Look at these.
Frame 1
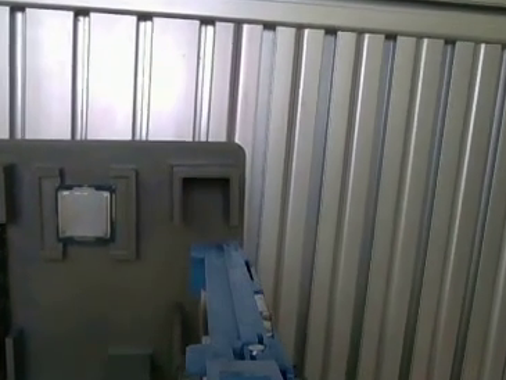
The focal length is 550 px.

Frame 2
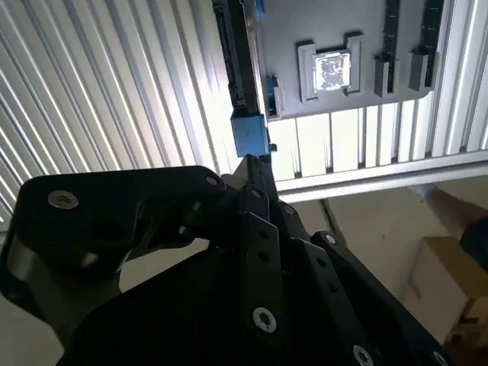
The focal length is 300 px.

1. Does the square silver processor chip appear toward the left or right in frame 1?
Left
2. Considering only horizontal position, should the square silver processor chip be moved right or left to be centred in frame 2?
Left
